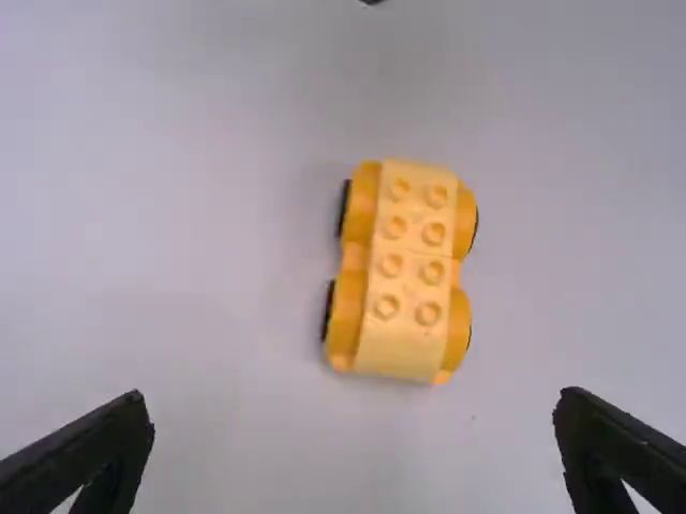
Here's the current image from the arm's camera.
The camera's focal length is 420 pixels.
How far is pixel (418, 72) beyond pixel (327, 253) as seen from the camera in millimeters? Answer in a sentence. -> The front-to-back separation from pixel (327, 253) back to pixel (418, 72) is 36 millimetres.
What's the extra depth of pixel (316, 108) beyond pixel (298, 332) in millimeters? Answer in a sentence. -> The camera's distance to pixel (316, 108) is greater than its distance to pixel (298, 332) by 34 millimetres.
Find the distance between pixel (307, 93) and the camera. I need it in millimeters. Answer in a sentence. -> The distance between the camera and pixel (307, 93) comes out to 217 millimetres.
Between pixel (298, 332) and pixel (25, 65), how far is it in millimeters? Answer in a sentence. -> Measured point to point, pixel (25, 65) and pixel (298, 332) are 188 millimetres apart.
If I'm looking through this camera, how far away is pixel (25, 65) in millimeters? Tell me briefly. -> Along the camera's viewing axis, pixel (25, 65) is 203 millimetres out.
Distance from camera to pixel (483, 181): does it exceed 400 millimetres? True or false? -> false
